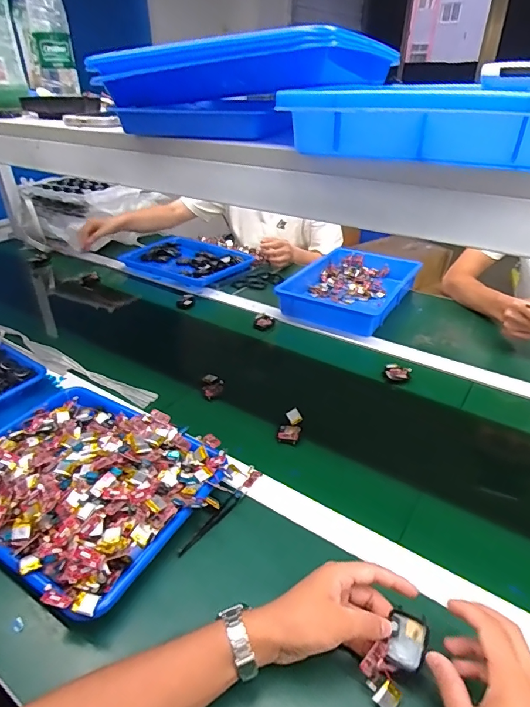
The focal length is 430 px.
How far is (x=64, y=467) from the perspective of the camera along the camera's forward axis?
0.53m

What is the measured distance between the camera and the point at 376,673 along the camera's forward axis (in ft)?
1.25

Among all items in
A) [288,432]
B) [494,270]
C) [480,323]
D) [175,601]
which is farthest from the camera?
[494,270]

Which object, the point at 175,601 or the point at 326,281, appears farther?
the point at 326,281

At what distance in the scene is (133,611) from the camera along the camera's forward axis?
1.515ft

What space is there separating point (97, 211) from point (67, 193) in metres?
0.15

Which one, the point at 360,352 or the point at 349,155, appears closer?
the point at 349,155

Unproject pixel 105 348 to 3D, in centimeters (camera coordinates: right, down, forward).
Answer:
(-52.7, -1.7, 143.7)

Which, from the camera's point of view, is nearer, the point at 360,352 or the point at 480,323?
the point at 360,352

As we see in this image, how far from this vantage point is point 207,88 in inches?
22.08

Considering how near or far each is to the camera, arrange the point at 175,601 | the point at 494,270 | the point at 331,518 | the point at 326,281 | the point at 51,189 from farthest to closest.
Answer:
the point at 494,270
the point at 51,189
the point at 326,281
the point at 331,518
the point at 175,601

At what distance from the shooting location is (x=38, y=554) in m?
0.46

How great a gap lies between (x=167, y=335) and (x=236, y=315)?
0.59 m

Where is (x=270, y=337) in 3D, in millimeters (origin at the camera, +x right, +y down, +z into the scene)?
(12, -33, 927)

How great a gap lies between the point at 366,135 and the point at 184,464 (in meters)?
0.44

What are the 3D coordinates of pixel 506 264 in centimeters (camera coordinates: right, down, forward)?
(78.6, -29.1, 140.9)

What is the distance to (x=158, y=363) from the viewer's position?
156.3 centimetres

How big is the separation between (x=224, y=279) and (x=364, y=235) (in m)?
1.65

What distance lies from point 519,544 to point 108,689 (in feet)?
1.48

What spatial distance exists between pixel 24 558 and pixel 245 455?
0.29 metres

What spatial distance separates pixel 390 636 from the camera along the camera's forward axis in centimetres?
39.6

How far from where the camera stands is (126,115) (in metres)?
0.43

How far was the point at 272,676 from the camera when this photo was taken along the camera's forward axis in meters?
0.40
